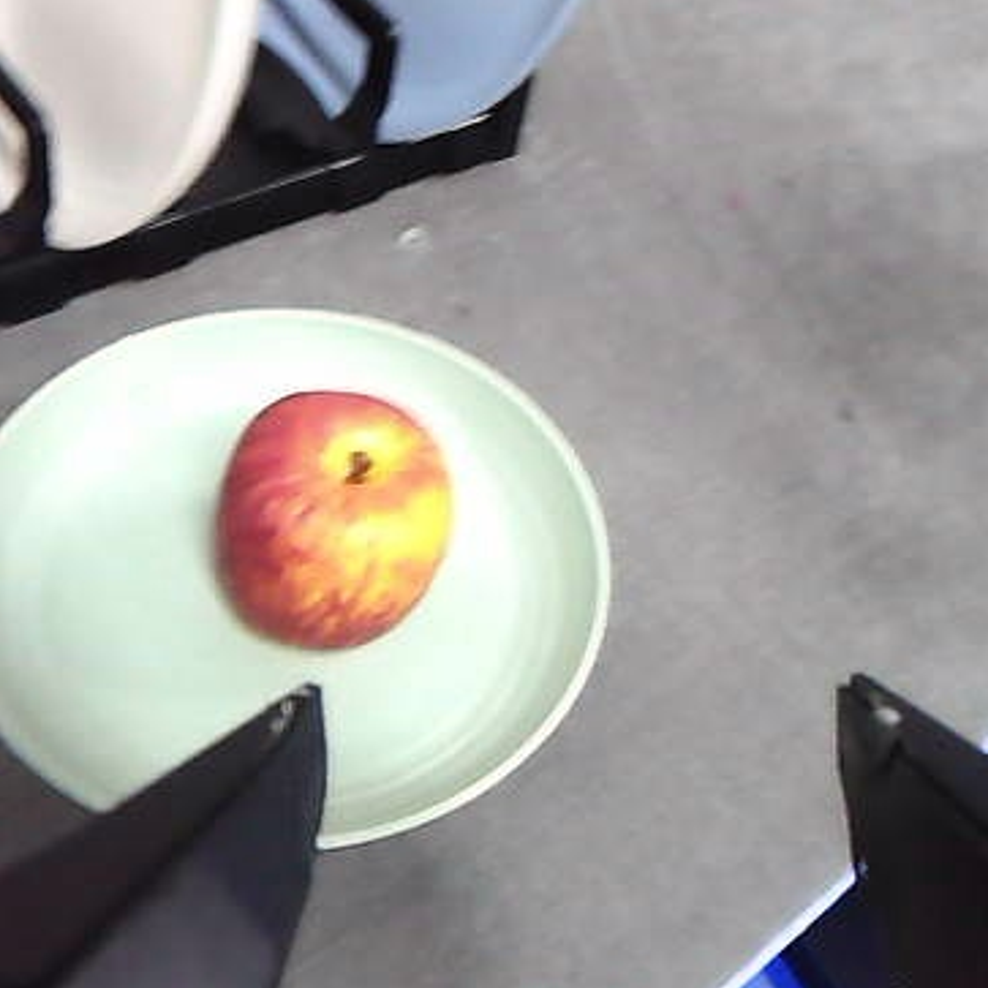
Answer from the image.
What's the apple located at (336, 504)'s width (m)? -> about 0.068 m
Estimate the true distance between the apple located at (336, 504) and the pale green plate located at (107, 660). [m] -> about 0.088 m
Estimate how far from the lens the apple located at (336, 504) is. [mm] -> about 356 mm
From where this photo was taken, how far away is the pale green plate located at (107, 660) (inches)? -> about 14.7 in
